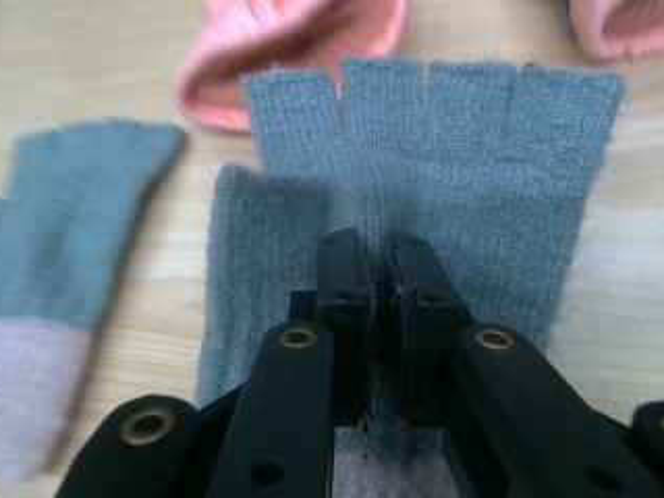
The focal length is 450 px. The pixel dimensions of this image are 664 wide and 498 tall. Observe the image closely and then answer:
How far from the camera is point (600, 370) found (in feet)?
0.449

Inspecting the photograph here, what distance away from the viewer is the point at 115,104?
236 millimetres

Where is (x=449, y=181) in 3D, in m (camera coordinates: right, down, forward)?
(0.029, -0.017, 0.112)

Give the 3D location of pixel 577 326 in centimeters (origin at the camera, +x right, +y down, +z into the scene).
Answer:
(7.8, 2.5, 14.3)

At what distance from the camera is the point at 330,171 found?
112 mm

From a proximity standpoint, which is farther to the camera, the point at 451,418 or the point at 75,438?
the point at 75,438

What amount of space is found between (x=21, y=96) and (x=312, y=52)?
18.7cm

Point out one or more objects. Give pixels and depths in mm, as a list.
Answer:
- grey fingerless glove (426, 164): 114 mm

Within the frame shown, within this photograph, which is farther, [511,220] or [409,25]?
[409,25]

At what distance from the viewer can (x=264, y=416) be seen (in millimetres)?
56

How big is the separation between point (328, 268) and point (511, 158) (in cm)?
5.4

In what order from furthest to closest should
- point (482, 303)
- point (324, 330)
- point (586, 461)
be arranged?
point (482, 303) > point (324, 330) > point (586, 461)

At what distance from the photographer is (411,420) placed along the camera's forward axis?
0.080 metres

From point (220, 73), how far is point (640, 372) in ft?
0.592

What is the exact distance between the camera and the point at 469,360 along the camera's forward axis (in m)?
0.068

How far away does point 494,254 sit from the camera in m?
0.112

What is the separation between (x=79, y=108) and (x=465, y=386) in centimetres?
25.2

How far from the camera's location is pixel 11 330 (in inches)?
6.63
